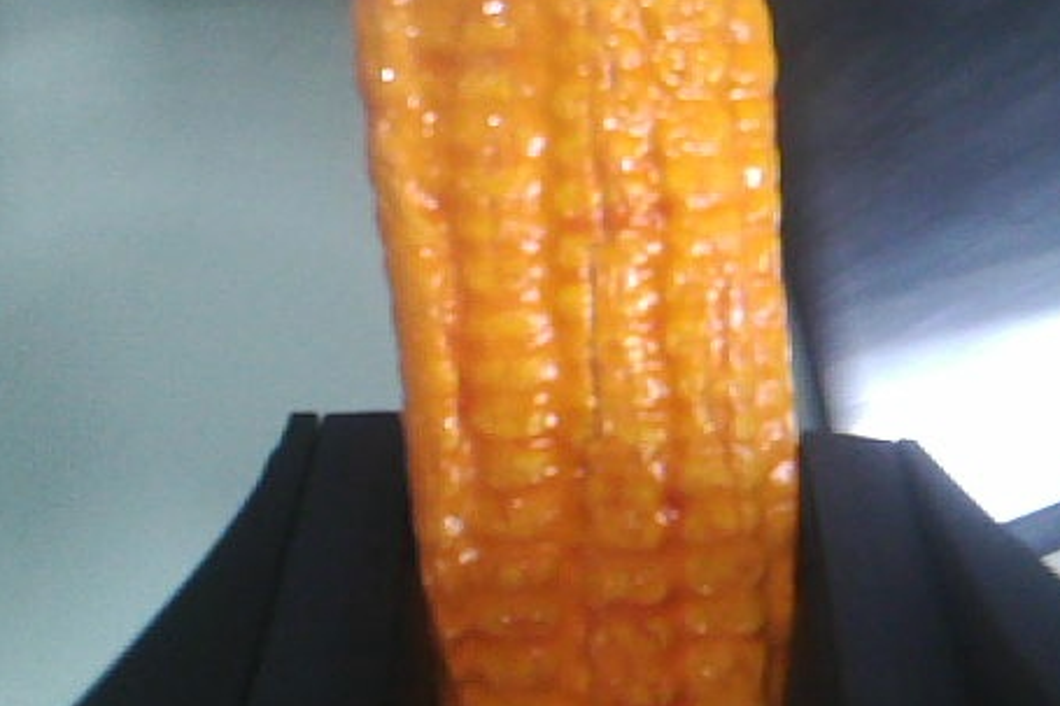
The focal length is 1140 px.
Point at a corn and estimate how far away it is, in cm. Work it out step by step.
Location: (590, 283)
Endpoints: (394, 312), (784, 282)
Size in the image = √((784 - 394)² + (312 - 282)²) = 391 px
Actual size ≈ 3.3 cm
Depth = focal length × actual size / size in the image = 1140 × 3.3 / 391 = 9.6 cm
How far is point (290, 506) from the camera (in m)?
0.097
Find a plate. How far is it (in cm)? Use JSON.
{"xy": [78, 332], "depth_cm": 18.2}
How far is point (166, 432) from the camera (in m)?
0.185
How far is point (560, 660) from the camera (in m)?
0.093
